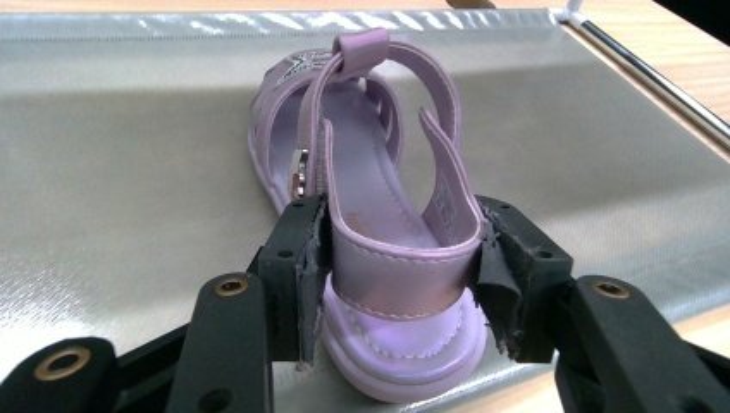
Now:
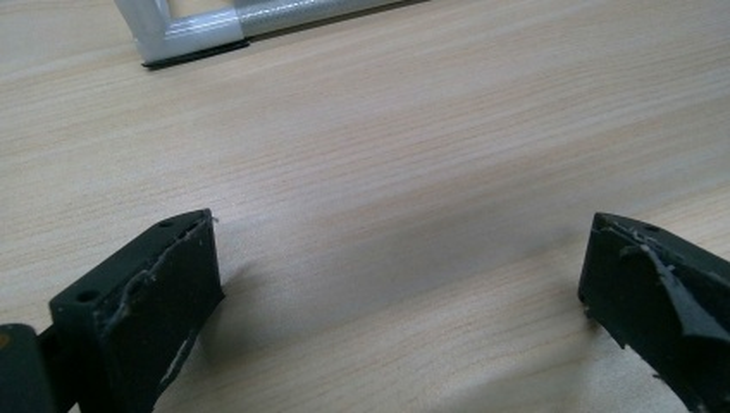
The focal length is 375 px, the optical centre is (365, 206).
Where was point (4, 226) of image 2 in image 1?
out of view
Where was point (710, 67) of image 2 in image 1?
out of view
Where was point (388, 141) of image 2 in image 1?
out of view
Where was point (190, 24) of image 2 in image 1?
out of view
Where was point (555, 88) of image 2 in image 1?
out of view
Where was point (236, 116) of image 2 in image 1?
out of view
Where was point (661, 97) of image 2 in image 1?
out of view
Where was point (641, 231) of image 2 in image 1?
on the gripper
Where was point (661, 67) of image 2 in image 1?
out of view
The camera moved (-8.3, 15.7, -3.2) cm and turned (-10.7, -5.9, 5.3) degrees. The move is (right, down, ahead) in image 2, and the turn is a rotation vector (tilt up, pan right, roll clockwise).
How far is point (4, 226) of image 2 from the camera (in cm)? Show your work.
Same point in image 1: out of view, so can't triangulate
Depth: about 10.9 cm
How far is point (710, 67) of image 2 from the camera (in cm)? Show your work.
Same point in image 1: out of view, so can't triangulate
Depth: about 13.6 cm
